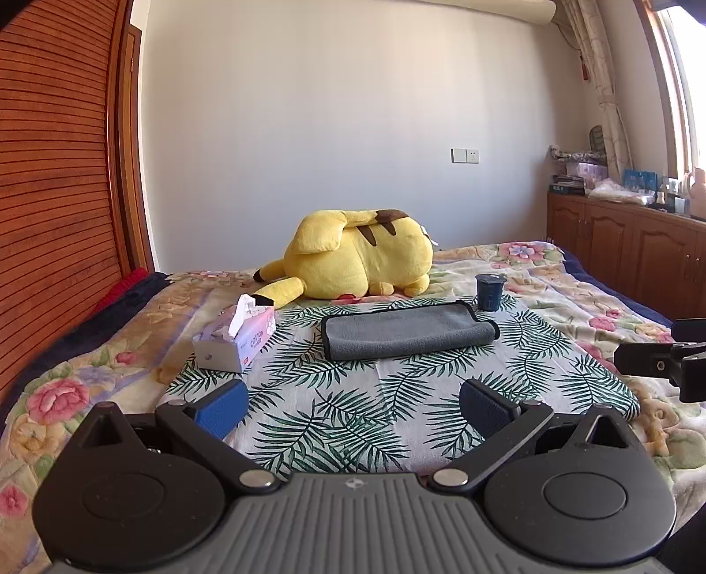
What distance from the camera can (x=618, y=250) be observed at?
1179 mm

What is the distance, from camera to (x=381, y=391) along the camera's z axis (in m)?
0.42

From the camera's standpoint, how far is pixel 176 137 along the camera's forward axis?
4.945ft

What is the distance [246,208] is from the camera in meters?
1.70

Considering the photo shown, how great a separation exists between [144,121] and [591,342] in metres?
2.30

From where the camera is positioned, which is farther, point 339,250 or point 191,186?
point 191,186

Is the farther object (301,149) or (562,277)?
(301,149)

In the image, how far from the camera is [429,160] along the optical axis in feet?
5.44

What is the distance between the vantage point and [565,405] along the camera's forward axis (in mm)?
342

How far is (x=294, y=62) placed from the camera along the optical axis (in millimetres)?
1412

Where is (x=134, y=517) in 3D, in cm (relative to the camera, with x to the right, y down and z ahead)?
(-4.1, 3.9, 4.0)

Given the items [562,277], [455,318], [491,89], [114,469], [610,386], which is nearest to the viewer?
[114,469]

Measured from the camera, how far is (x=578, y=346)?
1.556 feet

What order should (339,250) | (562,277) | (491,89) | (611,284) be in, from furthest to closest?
(491,89) → (611,284) → (562,277) → (339,250)

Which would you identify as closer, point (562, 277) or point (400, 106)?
point (562, 277)

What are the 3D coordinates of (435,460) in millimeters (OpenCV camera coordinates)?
(78, 151, 291)

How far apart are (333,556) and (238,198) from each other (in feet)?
6.15

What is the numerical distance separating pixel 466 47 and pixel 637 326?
1.78 meters

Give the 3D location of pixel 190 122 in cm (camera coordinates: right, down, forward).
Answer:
(-94.8, -104.4, 148.4)

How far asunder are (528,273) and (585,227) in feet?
3.04

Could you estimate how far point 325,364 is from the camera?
487 mm

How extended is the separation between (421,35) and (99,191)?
1.78 metres

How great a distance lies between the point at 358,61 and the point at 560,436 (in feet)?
6.33
